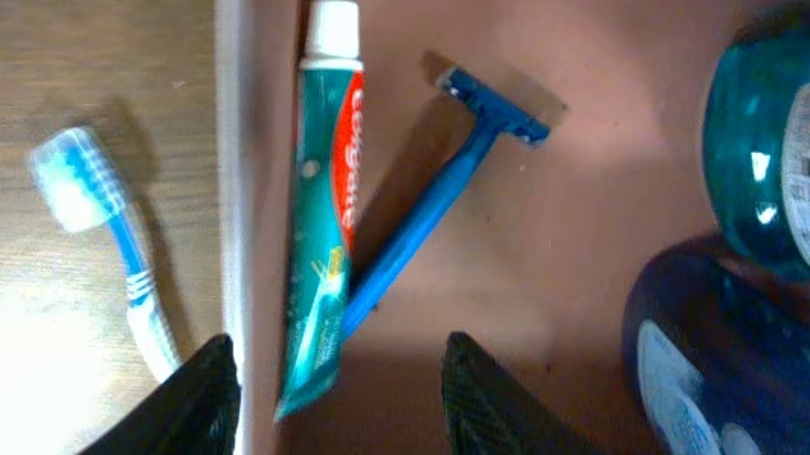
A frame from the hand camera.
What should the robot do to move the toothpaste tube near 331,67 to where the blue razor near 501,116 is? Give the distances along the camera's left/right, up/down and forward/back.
62mm right, 15mm down and 12mm forward.
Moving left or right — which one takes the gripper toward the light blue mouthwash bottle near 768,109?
Right.
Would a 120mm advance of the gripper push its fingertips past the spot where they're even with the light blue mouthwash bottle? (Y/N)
Y.
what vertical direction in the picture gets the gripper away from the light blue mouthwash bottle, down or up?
Down.
